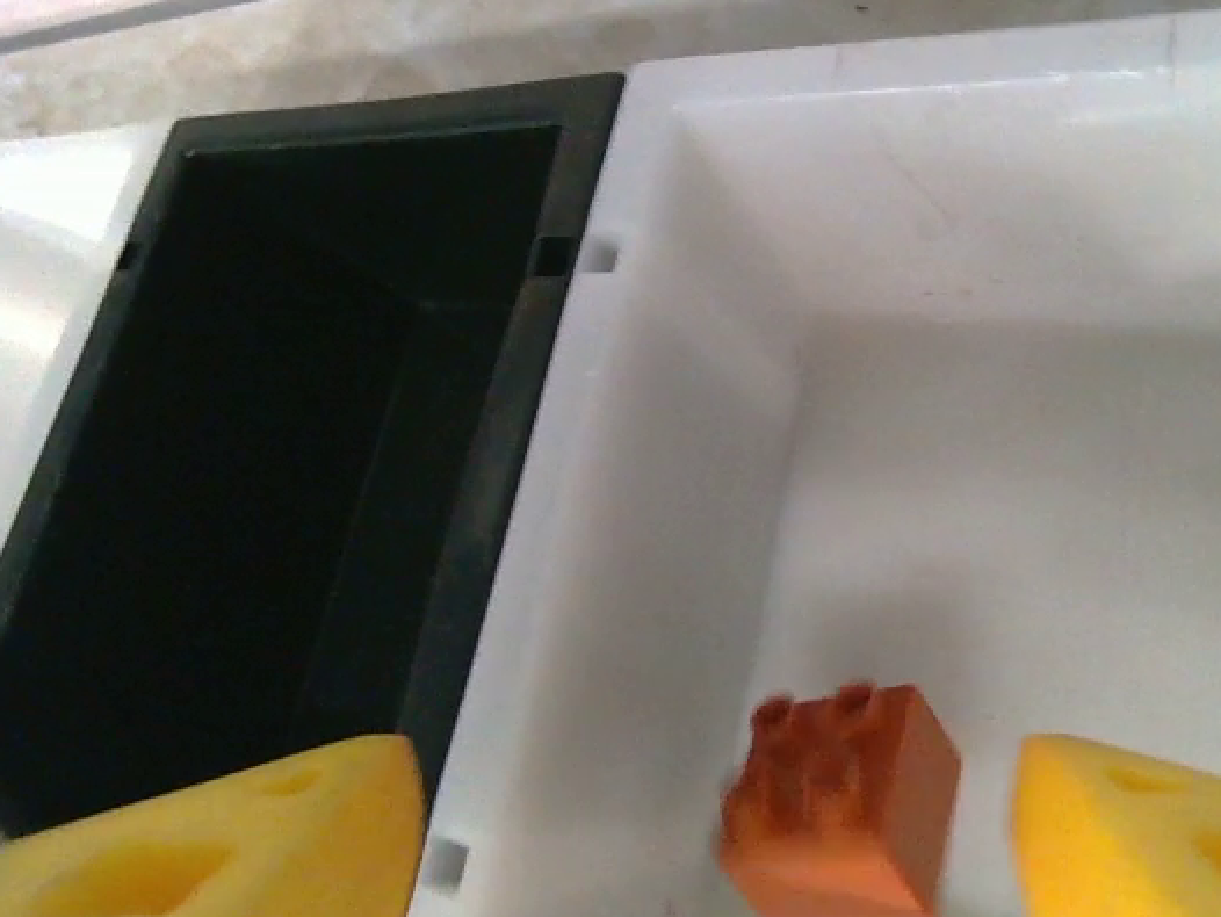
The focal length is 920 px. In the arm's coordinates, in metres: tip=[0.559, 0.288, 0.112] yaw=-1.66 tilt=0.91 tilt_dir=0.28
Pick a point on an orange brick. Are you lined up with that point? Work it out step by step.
Orange brick: pixel (839, 806)
Spot straight below the gripper: (852, 786)
Offset right in the image ~ -0.003 m
Offset up in the image ~ -0.002 m
Image right, in the arm's axes = (cos(yaw), sin(yaw)) = (cos(-1.66), sin(-1.66)) = (-0.089, -0.996)
Image up, in the arm's axes = (-sin(yaw), cos(yaw)) = (0.996, -0.089)
Move = offset right * image right + offset up * image up = -0.003 * (-0.089, -0.996) + (-0.002) * (0.996, -0.089) = (-0.002, 0.003) m
New position = tip + move = (0.559, 0.288) + (-0.002, 0.003) = (0.557, 0.291) m
Distance to move = sqrt((-0.002)**2 + 0.003**2) = 0.004 m
Lined up (within 0.02 m)? 0.004 < 0.02, so yes
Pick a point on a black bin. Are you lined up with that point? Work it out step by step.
Black bin: pixel (272, 474)
Spot straight below the gripper: (852, 786)
Offset right in the image ~ -0.143 m
Offset up in the image ~ 0.073 m
Image right, in the arm's axes = (cos(yaw), sin(yaw)) = (cos(-1.66), sin(-1.66)) = (-0.089, -0.996)
Image up, in the arm's axes = (-sin(yaw), cos(yaw)) = (0.996, -0.089)
Move = offset right * image right + offset up * image up = -0.143 * (-0.089, -0.996) + 0.073 * (0.996, -0.089) = (0.085, 0.136) m
New position = tip + move = (0.559, 0.288) + (0.085, 0.136) = (0.644, 0.424) m
Distance to move = sqrt(0.085**2 + 0.136**2) = 0.160 m
Lined up (within 0.02 m)? 0.160 >= 0.02, so no
